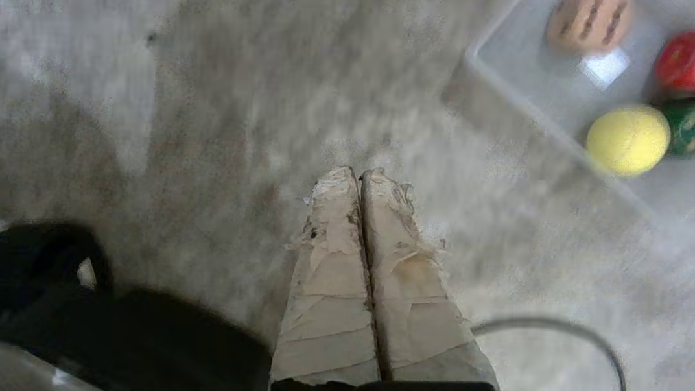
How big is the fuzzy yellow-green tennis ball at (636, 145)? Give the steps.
Real size ≈ 6.5 cm
Opposite edges: (605, 114), (655, 164)
Size in pixels = √((655 − 605)² + (164 − 114)²) = 71 px
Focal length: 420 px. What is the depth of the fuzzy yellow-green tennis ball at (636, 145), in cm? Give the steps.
Depth = focal length × real size ÷ size in pixels = 420 × 6.5 ÷ 71 = 38.5 cm
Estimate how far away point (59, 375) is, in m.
0.260
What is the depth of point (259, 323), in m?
0.525
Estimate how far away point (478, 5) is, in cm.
39.9
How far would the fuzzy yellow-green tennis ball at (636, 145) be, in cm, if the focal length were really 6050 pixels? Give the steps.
Depth = focal length × real size ÷ size in pixels = 6050 × 6.5 ÷ 71 = 553.9 cm
